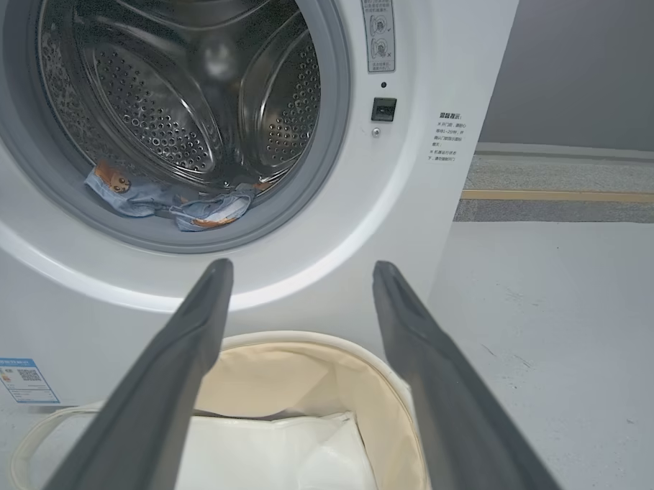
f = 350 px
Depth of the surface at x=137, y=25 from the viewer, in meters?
Roughly 0.554 m

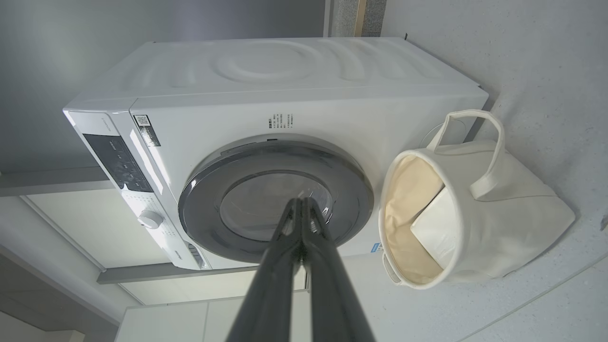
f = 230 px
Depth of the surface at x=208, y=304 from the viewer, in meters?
Roughly 1.760 m

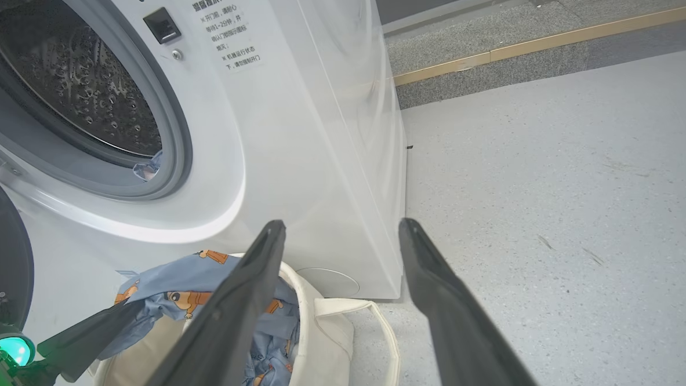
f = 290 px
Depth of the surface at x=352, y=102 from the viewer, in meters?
Roughly 0.312 m

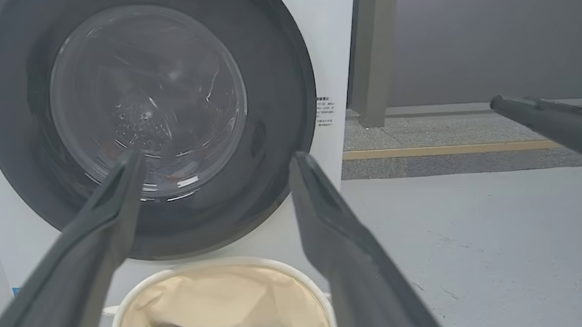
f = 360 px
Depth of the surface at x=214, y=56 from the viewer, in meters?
Roughly 0.495 m

